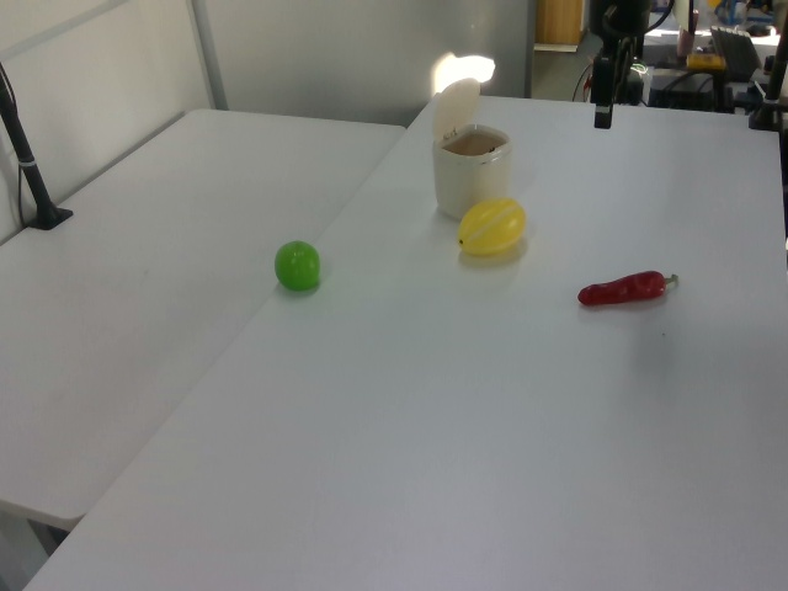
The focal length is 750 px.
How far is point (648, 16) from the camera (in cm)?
93.2
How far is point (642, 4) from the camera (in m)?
0.911
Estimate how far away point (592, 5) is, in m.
0.937
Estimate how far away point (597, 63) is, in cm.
93.2
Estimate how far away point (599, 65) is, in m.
0.933
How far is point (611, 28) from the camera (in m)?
0.930
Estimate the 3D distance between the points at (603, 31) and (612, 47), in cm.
2.3
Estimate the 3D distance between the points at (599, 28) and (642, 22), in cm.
5.1
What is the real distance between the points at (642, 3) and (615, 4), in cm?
3.6
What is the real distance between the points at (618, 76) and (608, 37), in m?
0.053
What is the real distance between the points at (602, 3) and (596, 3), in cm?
1.0
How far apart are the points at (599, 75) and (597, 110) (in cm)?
5.7
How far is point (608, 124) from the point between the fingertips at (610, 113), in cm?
4.7
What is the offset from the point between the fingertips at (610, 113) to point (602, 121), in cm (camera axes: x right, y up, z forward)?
-2.2, -2.0, -4.3
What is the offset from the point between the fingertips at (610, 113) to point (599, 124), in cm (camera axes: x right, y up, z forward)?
-2.6, -2.4, -3.9
